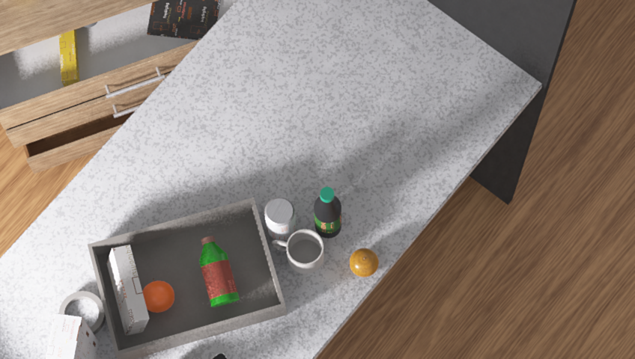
<question>Compute the depth of the spot at 215,292 in camera coordinates.</question>
<answer>337 cm</answer>
<question>Compute the depth of the box at 127,290 in camera coordinates.</question>
<answer>335 cm</answer>
<question>Compute the depth of the spot at 544,4 in camera coordinates.</question>
<answer>326 cm</answer>
<question>Compute the depth of the spot at 211,275 in camera coordinates.</question>
<answer>338 cm</answer>
<question>Compute the depth of the spot at 286,214 in camera coordinates.</question>
<answer>338 cm</answer>
